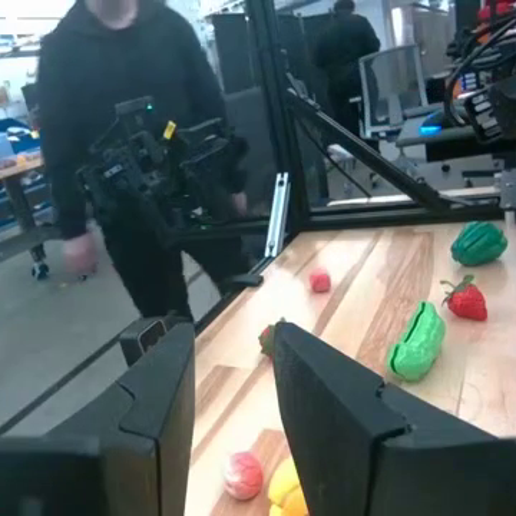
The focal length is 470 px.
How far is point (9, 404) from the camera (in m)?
2.157
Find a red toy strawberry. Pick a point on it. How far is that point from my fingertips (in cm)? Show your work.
Where the fingertips would meet: at (235, 340), depth ≈ 10.9 cm
Red toy strawberry: at (465, 300), depth ≈ 43.9 cm
Ahead = object depth - fingertip depth = 43.9 - 10.9 = 33.0 cm
Right of the fingertips ≈ 25.0 cm
Down from the fingertips ≈ 1.8 cm
Total distance = sqrt(ahead^2 + right^2 + down^2) = sqrt(33.0^2 + 25.0^2 + 1.8^2) = 41.4 cm
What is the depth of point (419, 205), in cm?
73.0
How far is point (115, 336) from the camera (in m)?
2.586
